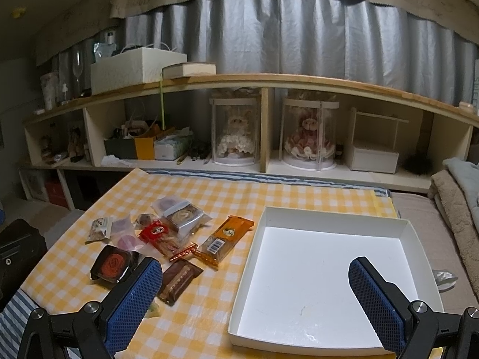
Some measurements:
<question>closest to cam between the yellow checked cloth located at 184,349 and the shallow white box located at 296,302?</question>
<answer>The yellow checked cloth.</answer>
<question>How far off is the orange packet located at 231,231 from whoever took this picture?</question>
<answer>407 mm.</answer>
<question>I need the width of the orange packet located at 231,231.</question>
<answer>43 mm.</answer>
